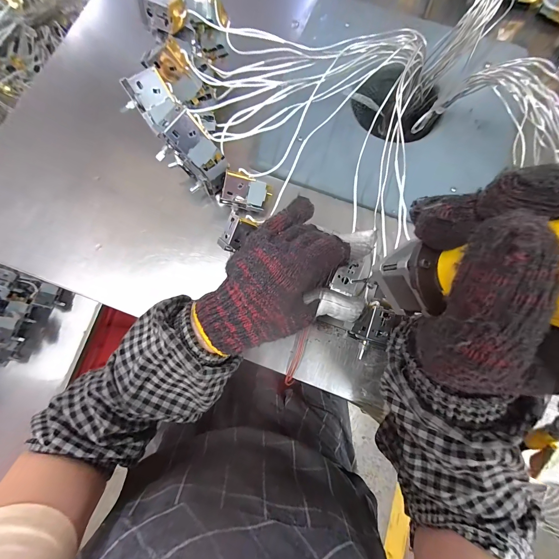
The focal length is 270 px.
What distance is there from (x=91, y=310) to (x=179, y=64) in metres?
0.545

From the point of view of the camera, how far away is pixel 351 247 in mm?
229

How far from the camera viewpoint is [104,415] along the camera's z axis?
237mm

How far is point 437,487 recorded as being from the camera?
0.712 ft

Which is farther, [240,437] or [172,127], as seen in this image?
[240,437]

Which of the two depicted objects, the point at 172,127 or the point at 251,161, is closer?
the point at 172,127

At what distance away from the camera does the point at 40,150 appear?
13.40 inches

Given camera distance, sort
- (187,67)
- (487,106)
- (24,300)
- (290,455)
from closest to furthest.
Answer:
1. (187,67)
2. (290,455)
3. (487,106)
4. (24,300)

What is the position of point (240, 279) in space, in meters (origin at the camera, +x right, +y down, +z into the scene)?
(-0.032, 0.000, 0.223)

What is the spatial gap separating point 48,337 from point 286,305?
2.156ft

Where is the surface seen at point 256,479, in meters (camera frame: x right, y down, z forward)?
(-0.023, 0.198, 0.269)

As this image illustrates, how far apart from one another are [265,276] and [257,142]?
23.7cm

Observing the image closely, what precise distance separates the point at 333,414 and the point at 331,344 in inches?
10.47

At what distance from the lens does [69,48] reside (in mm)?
386

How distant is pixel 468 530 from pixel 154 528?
240 mm

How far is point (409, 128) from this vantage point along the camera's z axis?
0.389 meters

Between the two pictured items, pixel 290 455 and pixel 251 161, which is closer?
pixel 290 455

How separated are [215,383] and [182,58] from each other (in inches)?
13.01

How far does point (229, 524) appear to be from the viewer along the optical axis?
21.2 centimetres

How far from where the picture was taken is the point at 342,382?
0.310m

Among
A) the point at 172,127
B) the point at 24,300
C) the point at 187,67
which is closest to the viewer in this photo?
the point at 172,127

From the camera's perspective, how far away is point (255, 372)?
0.513 meters

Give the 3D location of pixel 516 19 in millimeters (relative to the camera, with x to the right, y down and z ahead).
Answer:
(389, -427, 445)
